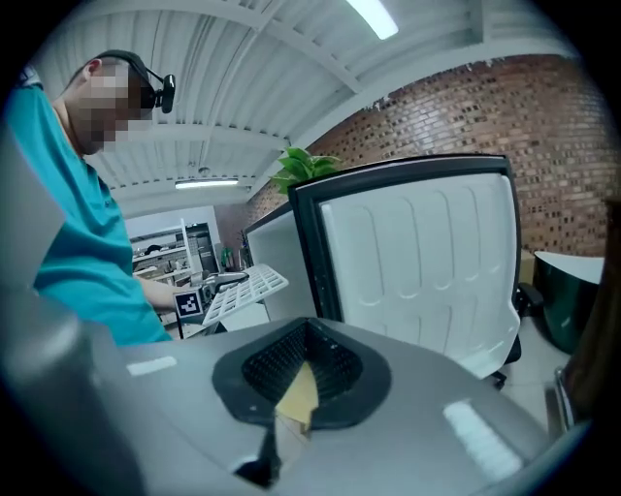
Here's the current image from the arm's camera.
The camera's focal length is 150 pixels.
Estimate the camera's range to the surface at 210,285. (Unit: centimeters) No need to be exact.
~31 cm

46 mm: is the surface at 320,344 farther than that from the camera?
yes

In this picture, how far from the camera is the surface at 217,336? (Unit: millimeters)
~69 mm

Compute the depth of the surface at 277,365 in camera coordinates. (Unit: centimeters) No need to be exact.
~7 cm

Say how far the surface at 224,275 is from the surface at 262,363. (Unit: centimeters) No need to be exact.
~33 cm

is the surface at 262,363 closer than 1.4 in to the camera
no

